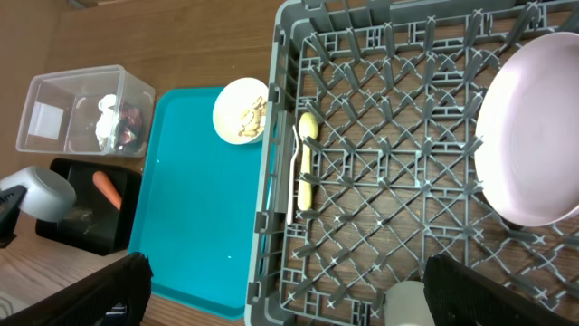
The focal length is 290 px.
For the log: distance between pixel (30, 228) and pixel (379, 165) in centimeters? 87 cm
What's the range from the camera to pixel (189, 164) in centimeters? 59 cm
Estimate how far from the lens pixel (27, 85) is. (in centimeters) 83 cm
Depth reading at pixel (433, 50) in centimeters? 44 cm
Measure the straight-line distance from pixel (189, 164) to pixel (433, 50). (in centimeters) 48 cm
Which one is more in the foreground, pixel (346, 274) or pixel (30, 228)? pixel (346, 274)
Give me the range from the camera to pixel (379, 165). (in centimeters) 44 cm
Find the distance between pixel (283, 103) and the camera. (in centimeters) 45 cm
